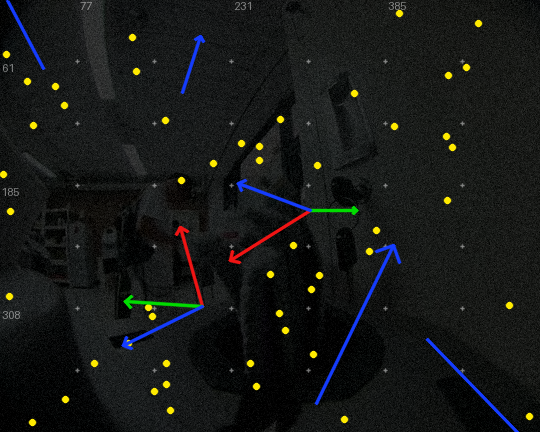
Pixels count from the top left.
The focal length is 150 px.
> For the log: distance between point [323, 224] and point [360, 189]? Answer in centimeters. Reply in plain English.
Looks like 5.0 cm.
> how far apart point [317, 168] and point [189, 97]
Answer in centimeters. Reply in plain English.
Best guess: 238.2 cm.
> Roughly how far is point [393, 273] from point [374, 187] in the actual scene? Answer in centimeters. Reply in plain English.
Approximately 6.4 cm.
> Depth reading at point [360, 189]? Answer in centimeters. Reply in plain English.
It's roughly 10.0 cm from the lens.
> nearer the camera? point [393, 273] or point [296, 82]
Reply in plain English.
Point [393, 273], it seems.
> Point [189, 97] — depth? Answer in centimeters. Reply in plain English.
Depth: 157.5 cm.
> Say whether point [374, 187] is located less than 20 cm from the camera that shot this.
yes
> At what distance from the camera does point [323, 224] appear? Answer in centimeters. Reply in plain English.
Roughly 13.7 cm from the viewpoint.
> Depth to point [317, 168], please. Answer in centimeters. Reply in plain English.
I'd estimate 14.6 cm.
